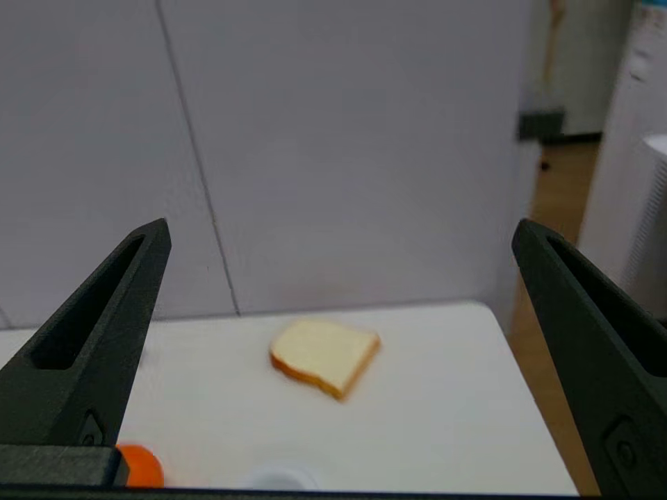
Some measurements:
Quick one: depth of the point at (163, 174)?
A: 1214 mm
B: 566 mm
B: 566 mm
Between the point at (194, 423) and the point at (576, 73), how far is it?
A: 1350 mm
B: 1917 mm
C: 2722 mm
C: 2722 mm
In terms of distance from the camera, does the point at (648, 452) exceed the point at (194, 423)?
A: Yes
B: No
B: No
